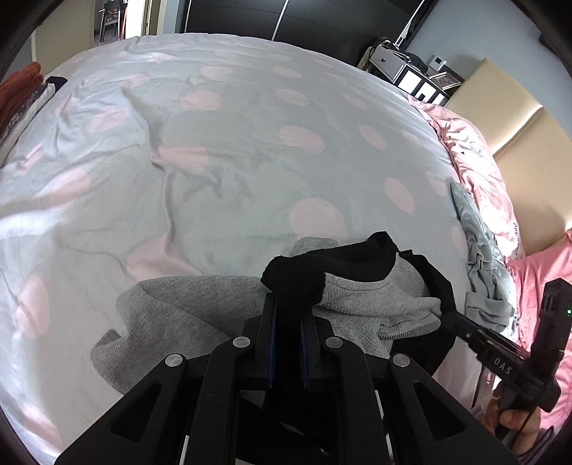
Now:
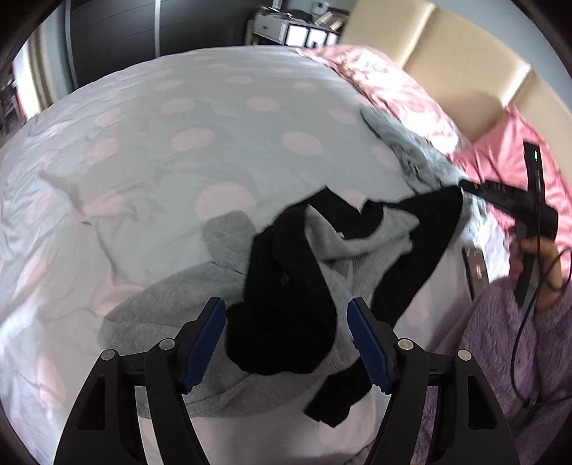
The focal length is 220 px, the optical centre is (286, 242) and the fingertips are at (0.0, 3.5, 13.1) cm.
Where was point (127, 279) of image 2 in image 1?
[183, 253]
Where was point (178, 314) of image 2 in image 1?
[233, 320]
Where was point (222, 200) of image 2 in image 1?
[317, 219]
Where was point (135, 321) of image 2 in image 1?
[175, 305]
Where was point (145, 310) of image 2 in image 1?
[193, 299]
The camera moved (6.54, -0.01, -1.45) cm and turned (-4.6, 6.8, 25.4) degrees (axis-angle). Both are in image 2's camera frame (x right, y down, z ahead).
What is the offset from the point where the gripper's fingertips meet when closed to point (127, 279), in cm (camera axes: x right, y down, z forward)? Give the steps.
Same point in image 1: (183, 253)
Lens distortion: too large to triangulate
Depth by eye ≈ 18.4 cm
Right of the camera ≈ -16.7 cm
Down from the camera ≈ 3.8 cm
From the fingertips = (right, down, depth) - fingertips = (-16.7, 3.8, 18.4) - (0.0, 3.5, 13.1) = (-16.7, 0.3, 5.3) cm
Would the fingertips close on that exact spot? no
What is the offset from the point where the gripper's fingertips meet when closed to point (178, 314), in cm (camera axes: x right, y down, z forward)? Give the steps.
Same point in image 1: (233, 320)
Lens distortion: too large to triangulate
Depth by eye ≈ 17.4 cm
Right of the camera ≈ -9.7 cm
Down from the camera ≈ 6.5 cm
From the fingertips = (right, down, depth) - fingertips = (-9.7, 6.5, 17.4) - (0.0, 3.5, 13.1) = (-9.7, 3.0, 4.3) cm
Would the fingertips close on that exact spot? no
